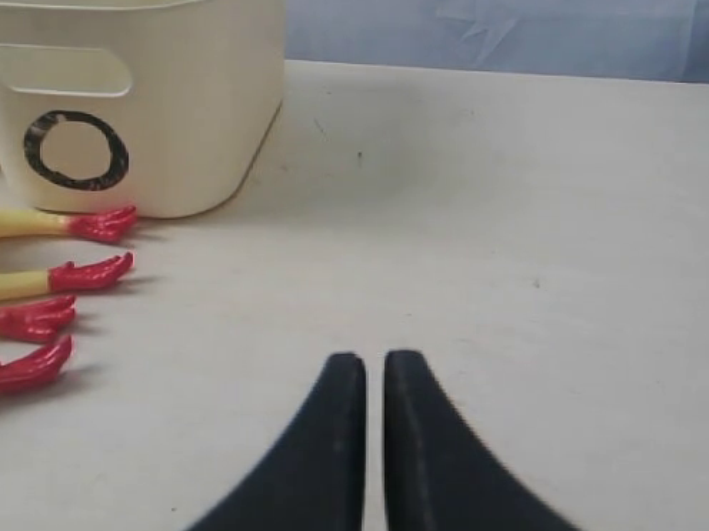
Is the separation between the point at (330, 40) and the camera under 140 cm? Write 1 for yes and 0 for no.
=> 1
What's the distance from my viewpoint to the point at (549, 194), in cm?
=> Roughly 48.2 cm.
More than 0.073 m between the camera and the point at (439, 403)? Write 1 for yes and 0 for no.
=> 1
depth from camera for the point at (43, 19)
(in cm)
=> About 35.6 cm.
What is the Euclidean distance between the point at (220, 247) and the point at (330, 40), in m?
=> I'd say 0.429 m.
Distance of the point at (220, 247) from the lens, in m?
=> Its depth is about 0.437 m.
